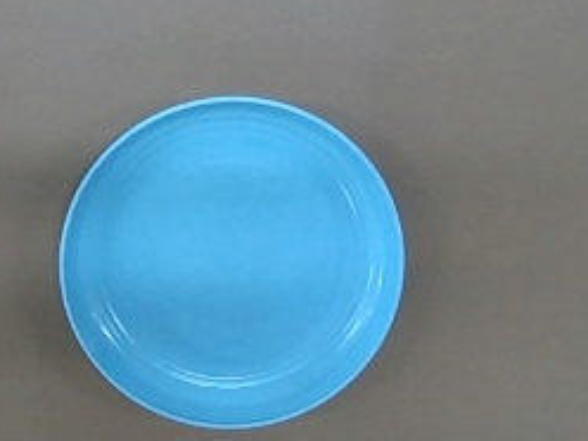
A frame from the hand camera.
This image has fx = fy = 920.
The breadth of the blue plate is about 0.195 metres.
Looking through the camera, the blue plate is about 0.539 metres away.
